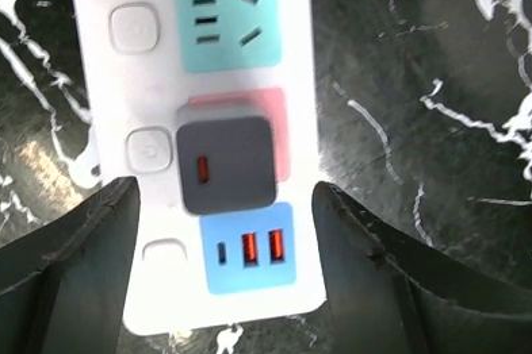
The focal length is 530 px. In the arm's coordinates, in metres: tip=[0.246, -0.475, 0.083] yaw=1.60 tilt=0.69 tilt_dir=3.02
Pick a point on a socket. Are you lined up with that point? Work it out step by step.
Socket: pixel (226, 4)
Spot straight below the gripper: (225, 189)
Offset right in the picture ≈ 0.004 m
Offset up in the picture ≈ 0.053 m
Picture right, in the arm's axes = (cos(yaw), sin(yaw)) = (cos(1.60), sin(1.60)) = (-0.029, 1.000)
Picture up, in the arm's axes = (-sin(yaw), cos(yaw)) = (-1.000, -0.029)
Move = offset right × picture right + offset up × picture up = 0.004 × (-0.029, 1.000) + 0.053 × (-1.000, -0.029) = (-0.053, 0.002) m
New position = tip + move = (0.246, -0.475) + (-0.053, 0.002) = (0.193, -0.473) m
Distance to move = √((-0.053)² + 0.002²) = 0.053 m
Lined up (within 0.02 m)? 0.053 ≥ 0.02, so no
